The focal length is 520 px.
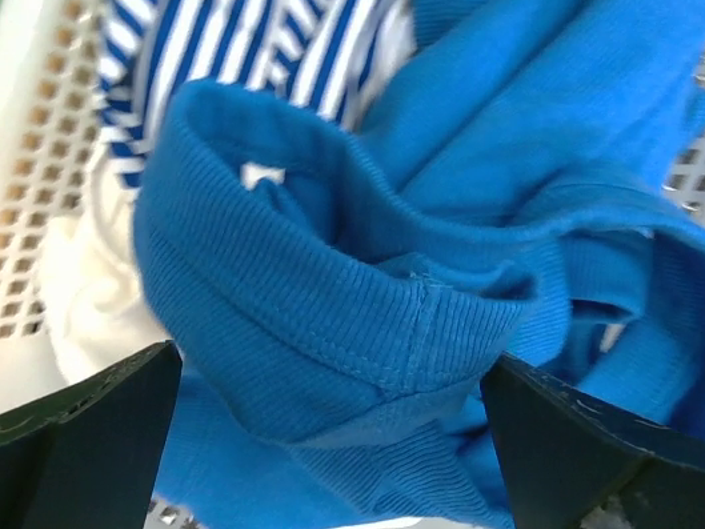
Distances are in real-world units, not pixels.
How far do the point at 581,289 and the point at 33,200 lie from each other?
20.8cm

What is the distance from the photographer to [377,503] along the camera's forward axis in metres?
0.156

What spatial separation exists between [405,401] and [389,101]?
8.4 cm

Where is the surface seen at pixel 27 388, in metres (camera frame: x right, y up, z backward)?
(-0.149, -0.057, -0.229)

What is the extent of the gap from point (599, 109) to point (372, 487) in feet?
0.405

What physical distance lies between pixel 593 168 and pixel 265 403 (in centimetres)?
10.9

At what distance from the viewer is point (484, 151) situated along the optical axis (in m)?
0.141

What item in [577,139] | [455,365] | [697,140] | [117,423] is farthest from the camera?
[697,140]

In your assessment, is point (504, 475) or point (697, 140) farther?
point (697, 140)

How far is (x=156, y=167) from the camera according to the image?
0.126 metres

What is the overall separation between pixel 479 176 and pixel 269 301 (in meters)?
0.066

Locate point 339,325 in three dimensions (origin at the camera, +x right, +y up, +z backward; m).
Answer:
(-0.003, -0.014, -0.116)

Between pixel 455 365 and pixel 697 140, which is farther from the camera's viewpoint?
pixel 697 140

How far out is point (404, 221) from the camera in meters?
0.125

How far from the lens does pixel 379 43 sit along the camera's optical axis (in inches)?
6.70

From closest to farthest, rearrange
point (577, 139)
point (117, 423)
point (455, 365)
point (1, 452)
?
point (1, 452) → point (117, 423) → point (455, 365) → point (577, 139)

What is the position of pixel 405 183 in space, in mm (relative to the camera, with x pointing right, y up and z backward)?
(15, 22, -146)

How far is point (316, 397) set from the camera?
12.4 cm

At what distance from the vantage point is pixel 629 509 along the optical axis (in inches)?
2.94

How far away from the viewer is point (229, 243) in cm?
11.8

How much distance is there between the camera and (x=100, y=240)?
0.205m

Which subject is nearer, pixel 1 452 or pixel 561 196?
pixel 1 452

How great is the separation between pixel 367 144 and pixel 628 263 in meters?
0.086
